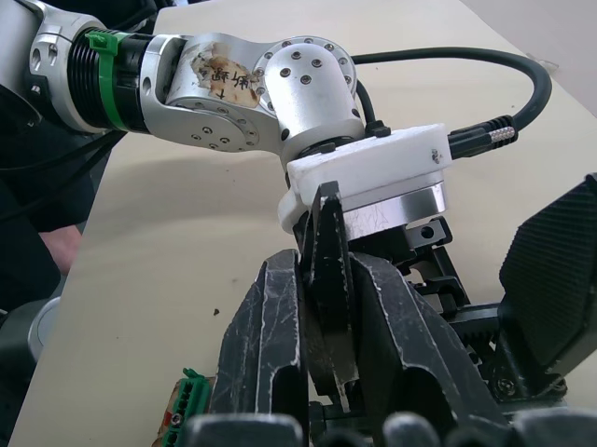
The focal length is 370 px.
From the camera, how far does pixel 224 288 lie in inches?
8.11

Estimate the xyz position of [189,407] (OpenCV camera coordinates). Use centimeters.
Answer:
(-4.7, 7.9, 15.1)

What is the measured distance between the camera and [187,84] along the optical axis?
0.191 metres

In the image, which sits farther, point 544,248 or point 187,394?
point 187,394

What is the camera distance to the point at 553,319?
79 mm

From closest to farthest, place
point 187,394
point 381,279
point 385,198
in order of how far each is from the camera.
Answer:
1. point 381,279
2. point 385,198
3. point 187,394

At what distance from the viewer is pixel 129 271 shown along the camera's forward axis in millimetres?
225

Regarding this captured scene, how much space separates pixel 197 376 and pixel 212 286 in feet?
0.180

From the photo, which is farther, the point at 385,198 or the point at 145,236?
the point at 145,236

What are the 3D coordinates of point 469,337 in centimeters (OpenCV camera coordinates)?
(5.5, 3.9, 11.9)

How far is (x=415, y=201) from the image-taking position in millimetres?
107

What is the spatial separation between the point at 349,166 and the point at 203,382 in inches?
4.79

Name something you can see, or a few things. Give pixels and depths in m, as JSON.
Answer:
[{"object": "green-topped block", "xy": [187, 410], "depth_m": 0.150}]

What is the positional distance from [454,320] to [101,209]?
248 mm

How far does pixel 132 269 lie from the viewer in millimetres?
226

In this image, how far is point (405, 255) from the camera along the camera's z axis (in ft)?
0.451

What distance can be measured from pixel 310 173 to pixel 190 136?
0.134 metres

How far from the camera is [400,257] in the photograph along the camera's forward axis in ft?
0.451
